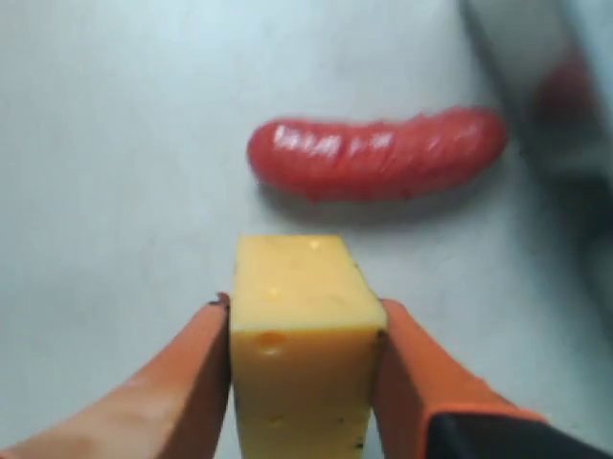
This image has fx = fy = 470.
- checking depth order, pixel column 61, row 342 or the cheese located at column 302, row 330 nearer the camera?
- Measured from the camera, the closer of pixel column 61, row 342 and the cheese located at column 302, row 330 is the cheese located at column 302, row 330.
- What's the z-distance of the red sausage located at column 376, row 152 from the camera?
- In this image, the depth of the red sausage located at column 376, row 152 is roughly 0.161 m.
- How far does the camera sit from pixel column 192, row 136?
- Along the camera's viewing axis, pixel column 192, row 136 is 0.187 m out.
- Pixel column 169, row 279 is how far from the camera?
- Pixel column 169, row 279 has a depth from the camera of 0.183 m.
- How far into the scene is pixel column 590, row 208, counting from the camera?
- Along the camera's viewing axis, pixel column 590, row 208 is 0.184 m out.
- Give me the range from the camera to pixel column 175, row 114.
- The camera sees pixel column 175, row 114 at a depth of 0.188 m.
